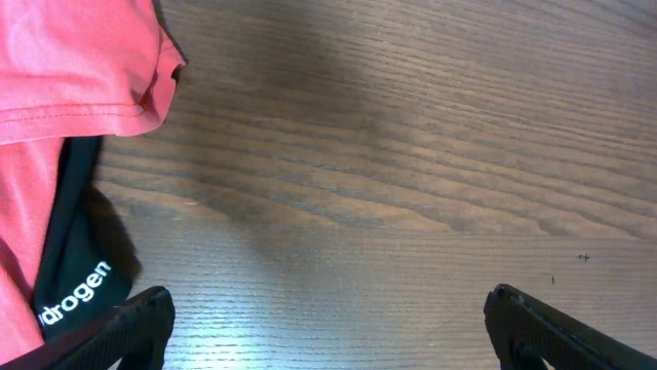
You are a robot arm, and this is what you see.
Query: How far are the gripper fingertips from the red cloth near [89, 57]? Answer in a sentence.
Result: From the fingertips, the distance to the red cloth comes to 19 centimetres.
